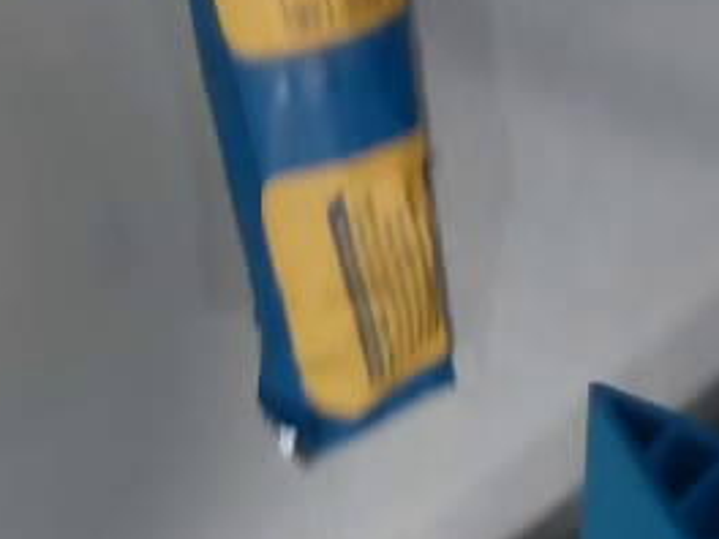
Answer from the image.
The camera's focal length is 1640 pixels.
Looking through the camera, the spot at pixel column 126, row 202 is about 13 inches away.
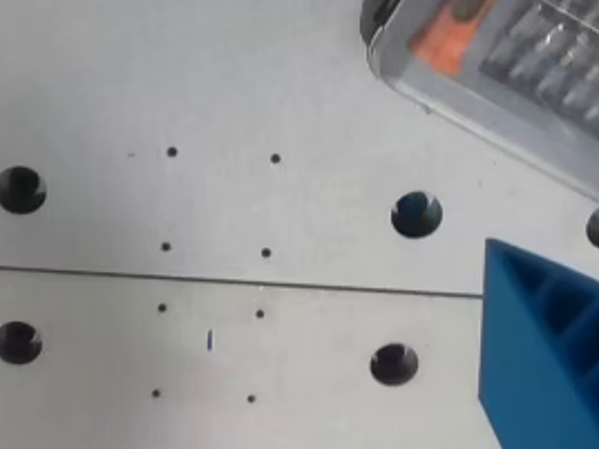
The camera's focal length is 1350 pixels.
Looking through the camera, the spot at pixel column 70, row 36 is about 18 inches away.
